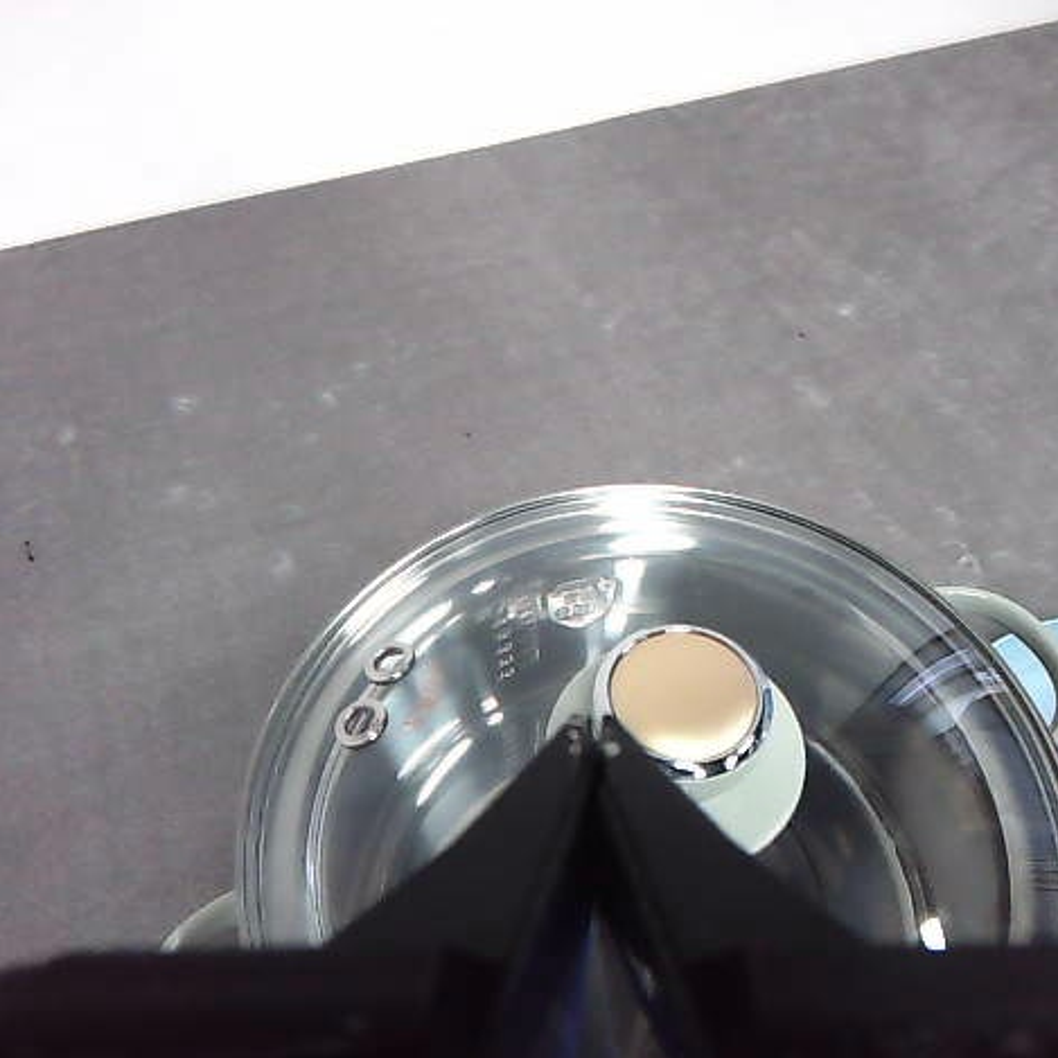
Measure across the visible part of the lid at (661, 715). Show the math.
Real span ≈ 23.7 cm
Endpoints: (272, 713), (1039, 718)
Span in pixels = sqrt((1039 - 272)^2 + (718 - 713)^2) = 767 px
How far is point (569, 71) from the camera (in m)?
0.79
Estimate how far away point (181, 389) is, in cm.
61.4
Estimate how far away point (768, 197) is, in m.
0.76
